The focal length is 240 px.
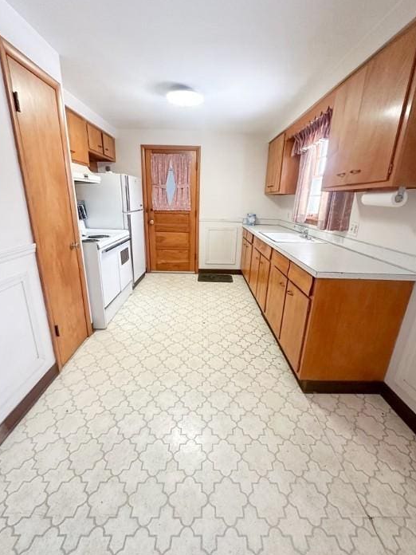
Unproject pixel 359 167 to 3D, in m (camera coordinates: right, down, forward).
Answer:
(0.98, -0.72, 1.57)

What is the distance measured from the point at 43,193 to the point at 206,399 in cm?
182

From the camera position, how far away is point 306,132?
2.59 m

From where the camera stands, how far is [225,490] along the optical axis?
1.16 meters

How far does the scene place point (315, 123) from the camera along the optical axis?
7.71ft

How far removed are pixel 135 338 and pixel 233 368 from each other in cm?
99

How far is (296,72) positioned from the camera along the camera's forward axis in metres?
1.99

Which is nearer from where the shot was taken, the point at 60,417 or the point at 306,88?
the point at 60,417

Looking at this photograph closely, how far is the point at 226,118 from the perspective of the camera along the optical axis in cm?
312

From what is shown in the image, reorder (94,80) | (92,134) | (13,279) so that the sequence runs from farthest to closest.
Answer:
(92,134) → (94,80) → (13,279)

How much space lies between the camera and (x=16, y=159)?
55.1 inches

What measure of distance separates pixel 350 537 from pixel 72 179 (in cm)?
274

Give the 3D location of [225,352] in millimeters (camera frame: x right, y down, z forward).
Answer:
(159, 675, 2172)

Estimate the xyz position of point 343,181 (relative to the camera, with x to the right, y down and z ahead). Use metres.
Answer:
(0.99, -0.70, 1.76)

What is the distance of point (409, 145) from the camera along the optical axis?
4.15 ft

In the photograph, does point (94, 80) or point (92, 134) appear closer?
point (94, 80)

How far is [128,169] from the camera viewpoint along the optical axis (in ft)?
12.6

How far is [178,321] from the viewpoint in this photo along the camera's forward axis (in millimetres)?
2655

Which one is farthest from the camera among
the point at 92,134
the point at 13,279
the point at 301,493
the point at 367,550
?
the point at 92,134

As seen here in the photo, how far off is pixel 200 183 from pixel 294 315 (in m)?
2.90

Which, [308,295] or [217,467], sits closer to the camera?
[217,467]

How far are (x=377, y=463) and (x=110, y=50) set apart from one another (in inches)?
123

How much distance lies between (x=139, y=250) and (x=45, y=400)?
2.47m
